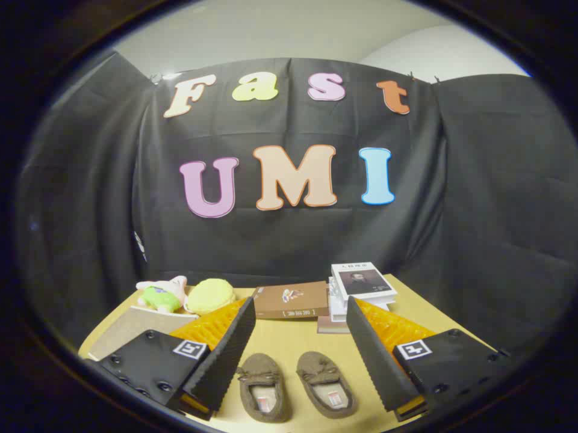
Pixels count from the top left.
extra depth of the surface at (361, 114) over the brown storage box seen at (291, 299): 26 cm
distance camera to the surface at (460, 214): 74 cm
direct distance the brown storage box seen at (291, 299)–the round yellow plush cushion seen at (210, 295): 25 cm
the table seen at (286, 340) range from camera: 44 cm
the round yellow plush cushion seen at (210, 295) depth: 53 cm
